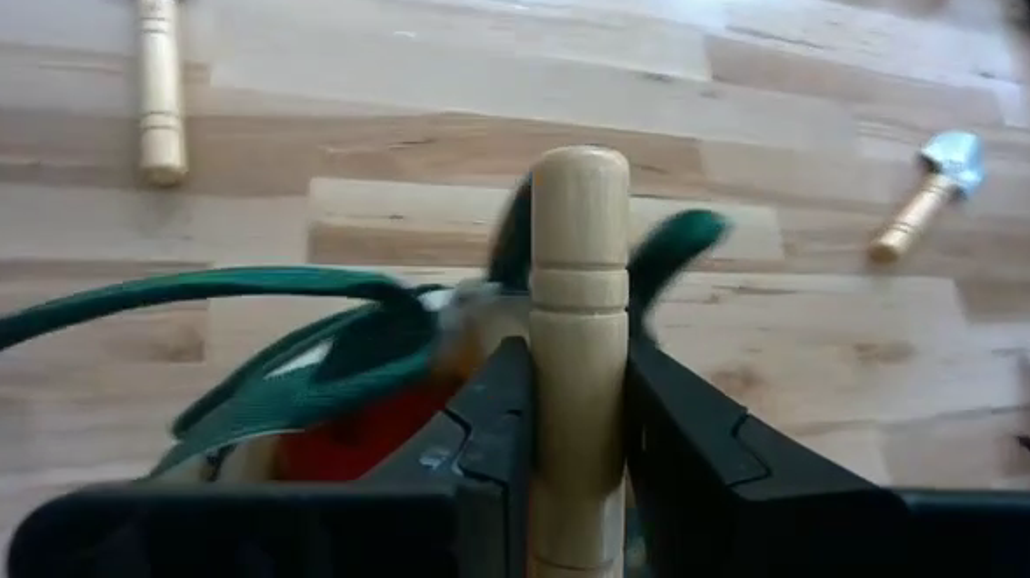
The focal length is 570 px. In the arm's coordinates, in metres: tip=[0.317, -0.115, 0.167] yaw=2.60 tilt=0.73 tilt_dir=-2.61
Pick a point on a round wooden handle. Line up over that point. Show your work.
Round wooden handle: at (580, 410)
Spot straight below the gripper: (397, 401)
Gap right in the image ≈ -0.007 m, ignoring height (the point only appears right of the landing spot because of the viewpoint)
Gap up in the image ≈ -0.009 m
Image right, in the arm's axes = (cos(yaw), sin(yaw)) = (cos(2.60), sin(2.60)) = (-0.857, 0.516)
Image up, in the arm's axes = (-sin(yaw), cos(yaw)) = (-0.516, -0.857)
Move = gap right · image right + gap up · image up = -0.007 · (-0.857, 0.516) + (-0.009) · (-0.516, -0.857) = (0.011, 0.004) m
New position = tip + move = (0.317, -0.115) + (0.011, 0.004) = (0.328, -0.111) m
Length of the move = √(0.011² + 0.004²) = 0.012 m
Lined up to begin with (within 0.02 m)? 0.012 < 0.02, so yes
